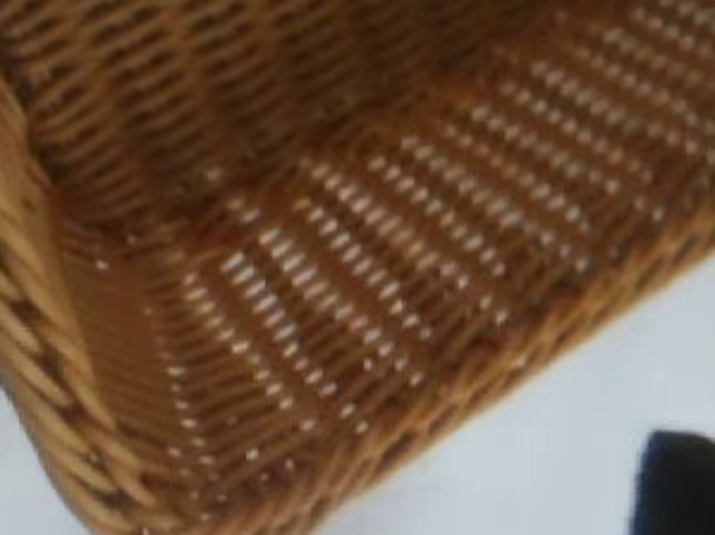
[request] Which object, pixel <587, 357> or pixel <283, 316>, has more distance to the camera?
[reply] pixel <587, 357>
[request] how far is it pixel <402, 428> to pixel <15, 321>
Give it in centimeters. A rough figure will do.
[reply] 9 cm
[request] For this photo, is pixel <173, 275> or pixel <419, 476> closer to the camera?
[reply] pixel <173, 275>
